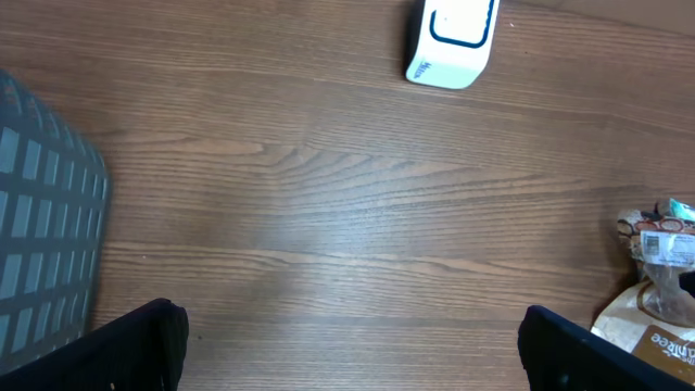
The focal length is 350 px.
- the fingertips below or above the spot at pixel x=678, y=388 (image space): above
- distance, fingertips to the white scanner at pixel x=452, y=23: 40.6 centimeters
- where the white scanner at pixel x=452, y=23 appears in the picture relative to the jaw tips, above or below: above
